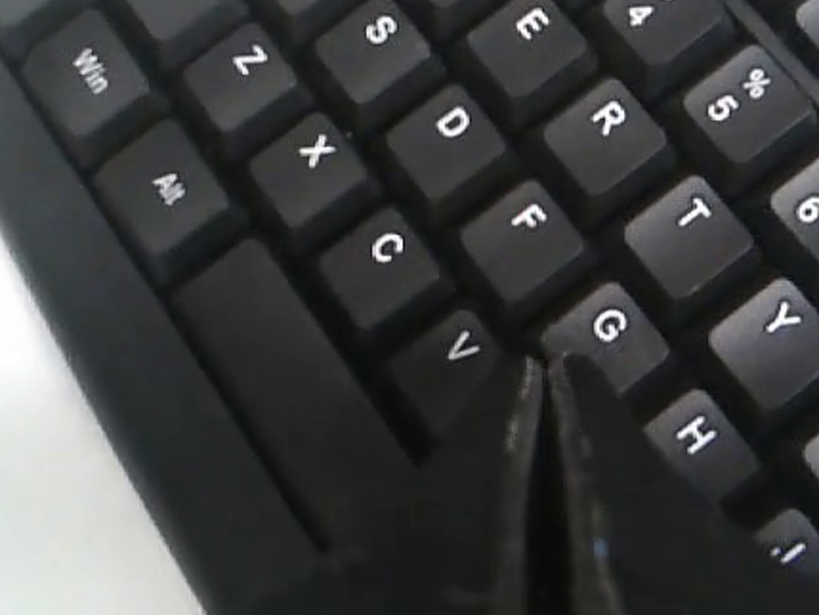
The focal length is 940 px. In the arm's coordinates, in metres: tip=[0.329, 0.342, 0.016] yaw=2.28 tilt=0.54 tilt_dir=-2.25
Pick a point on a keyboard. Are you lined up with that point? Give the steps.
Keyboard: at (497, 41)
Going straight down, the gripper lands at: (548, 465)
Offset right in the image ≈ -0.009 m
Offset up in the image ≈ 0.063 m
Image right, in the arm's axes = (cos(yaw), sin(yaw)) = (cos(2.28), sin(2.28)) = (-0.651, 0.759)
Image up, in the arm's axes = (-sin(yaw), cos(yaw)) = (-0.759, -0.651)
Move = offset right · image right + offset up · image up = -0.009 · (-0.651, 0.759) + 0.063 · (-0.759, -0.651) = (-0.042, -0.048) m
Goal = tip + move = (0.329, 0.342) + (-0.042, -0.048) = (0.287, 0.294) m
Distance to move = √((-0.042)² + (-0.048)²) = 0.064 m
Lined up (within 0.02 m)? 0.064 ≥ 0.02, so no
